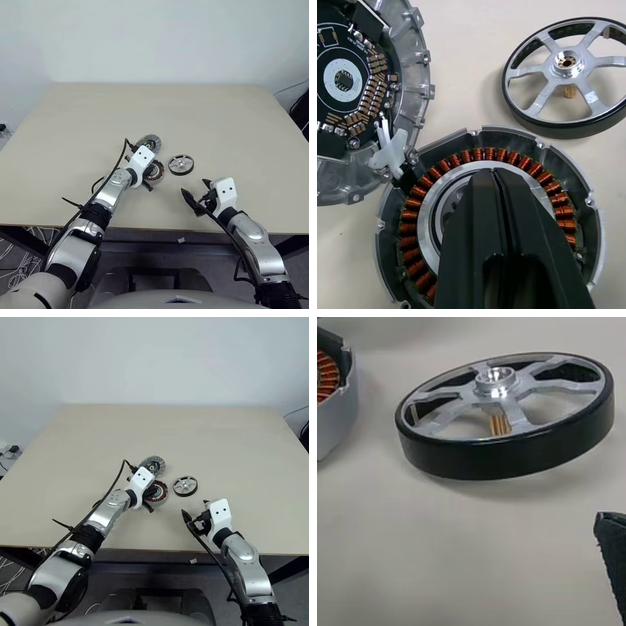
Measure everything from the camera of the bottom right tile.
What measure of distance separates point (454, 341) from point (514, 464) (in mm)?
126

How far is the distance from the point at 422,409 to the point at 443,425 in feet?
0.072

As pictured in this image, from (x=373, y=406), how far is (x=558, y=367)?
3.27 inches

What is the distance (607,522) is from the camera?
4.04 inches

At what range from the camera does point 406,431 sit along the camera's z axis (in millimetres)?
183

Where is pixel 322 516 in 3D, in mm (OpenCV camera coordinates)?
(-54, 17, 175)

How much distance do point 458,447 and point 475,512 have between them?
0.026 meters

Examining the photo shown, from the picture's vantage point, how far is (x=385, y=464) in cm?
19.7

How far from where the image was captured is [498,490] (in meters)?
0.187

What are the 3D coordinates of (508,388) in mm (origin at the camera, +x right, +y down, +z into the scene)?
(13, -31, 188)

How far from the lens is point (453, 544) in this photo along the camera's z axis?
0.165 metres

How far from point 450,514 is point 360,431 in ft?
0.211

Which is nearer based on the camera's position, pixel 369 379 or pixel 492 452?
pixel 492 452

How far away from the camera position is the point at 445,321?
11.08 inches

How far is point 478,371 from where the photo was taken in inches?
8.60

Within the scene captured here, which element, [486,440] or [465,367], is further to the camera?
[465,367]

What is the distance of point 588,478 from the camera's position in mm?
193

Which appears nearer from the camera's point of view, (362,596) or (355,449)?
(362,596)

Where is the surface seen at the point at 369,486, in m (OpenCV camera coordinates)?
(-0.039, 0.006, 0.187)

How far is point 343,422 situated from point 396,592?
81 mm

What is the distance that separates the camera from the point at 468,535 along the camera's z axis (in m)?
0.169
